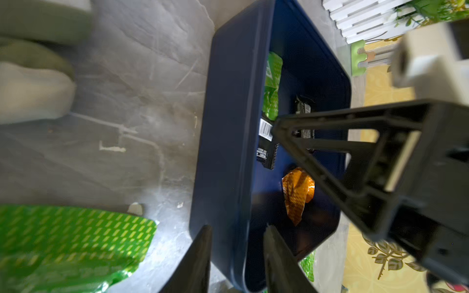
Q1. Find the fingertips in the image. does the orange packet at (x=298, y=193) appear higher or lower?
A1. higher

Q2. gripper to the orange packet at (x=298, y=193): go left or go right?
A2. right

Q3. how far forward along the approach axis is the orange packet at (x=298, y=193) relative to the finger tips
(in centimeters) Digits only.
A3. 9.6

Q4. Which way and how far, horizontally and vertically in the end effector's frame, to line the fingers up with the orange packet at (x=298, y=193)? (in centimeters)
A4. right 8.0; down 6.0

